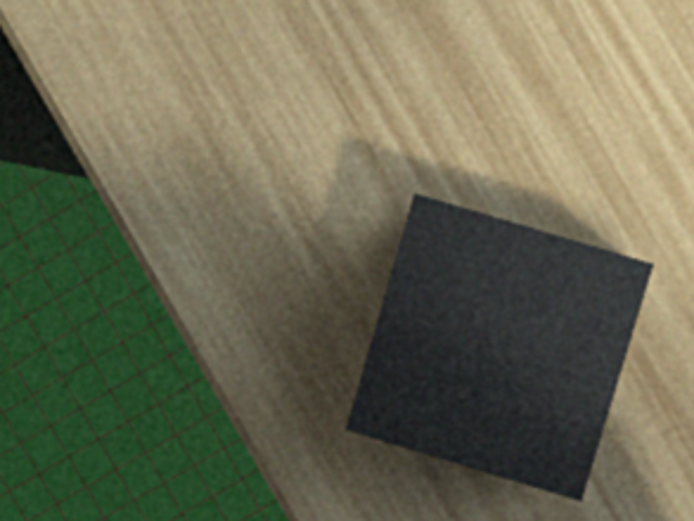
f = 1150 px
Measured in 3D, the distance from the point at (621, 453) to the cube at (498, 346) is 41 mm.
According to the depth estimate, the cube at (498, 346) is 145 mm from the camera.
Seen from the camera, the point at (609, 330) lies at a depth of 143 mm.
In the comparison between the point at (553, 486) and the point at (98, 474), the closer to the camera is the point at (553, 486).
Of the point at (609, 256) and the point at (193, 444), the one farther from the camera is the point at (193, 444).
